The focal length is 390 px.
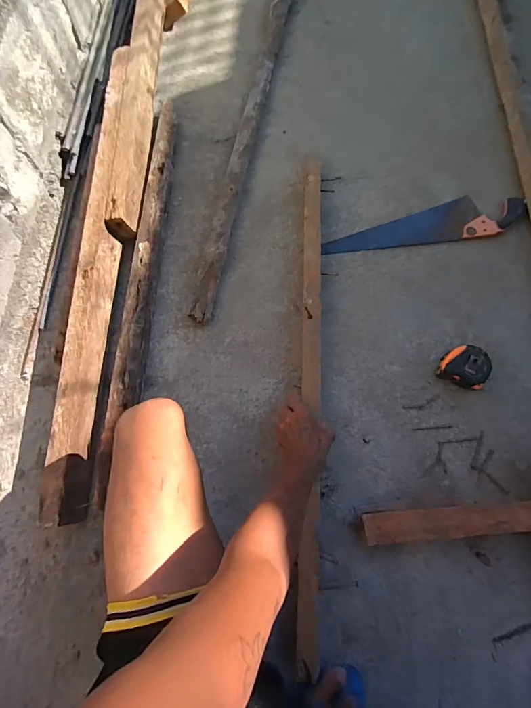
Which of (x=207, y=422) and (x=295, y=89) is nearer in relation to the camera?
(x=207, y=422)

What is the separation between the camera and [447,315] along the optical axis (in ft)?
2.679

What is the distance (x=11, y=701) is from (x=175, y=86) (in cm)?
130.6

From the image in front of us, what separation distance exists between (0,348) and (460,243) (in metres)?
0.974

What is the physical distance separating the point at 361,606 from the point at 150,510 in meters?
0.423

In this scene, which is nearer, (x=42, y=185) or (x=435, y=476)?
(x=435, y=476)

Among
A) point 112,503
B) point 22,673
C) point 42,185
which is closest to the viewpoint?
point 112,503

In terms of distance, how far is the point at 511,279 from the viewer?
2.666 ft

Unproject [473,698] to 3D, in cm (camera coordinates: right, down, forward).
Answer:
(33.1, 54.8, 61.5)

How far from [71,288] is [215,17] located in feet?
2.995

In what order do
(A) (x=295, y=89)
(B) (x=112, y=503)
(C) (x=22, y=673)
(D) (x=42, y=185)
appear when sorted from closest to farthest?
1. (B) (x=112, y=503)
2. (C) (x=22, y=673)
3. (D) (x=42, y=185)
4. (A) (x=295, y=89)

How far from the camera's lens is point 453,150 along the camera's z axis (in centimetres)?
91.8

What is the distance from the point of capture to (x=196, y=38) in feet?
3.441

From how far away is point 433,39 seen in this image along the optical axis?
102.5cm

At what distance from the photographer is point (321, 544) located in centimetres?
66.3

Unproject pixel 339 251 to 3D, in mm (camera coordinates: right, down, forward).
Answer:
(163, -225, 847)

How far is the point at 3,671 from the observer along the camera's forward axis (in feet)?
2.024

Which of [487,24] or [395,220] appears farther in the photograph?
[487,24]

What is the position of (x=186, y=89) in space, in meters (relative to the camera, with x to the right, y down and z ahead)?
(-0.205, -0.687, 1.001)

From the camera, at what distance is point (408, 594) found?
65.7 cm

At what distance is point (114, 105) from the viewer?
33.54 inches

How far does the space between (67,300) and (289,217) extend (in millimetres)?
500

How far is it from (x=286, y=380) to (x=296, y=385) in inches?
0.85
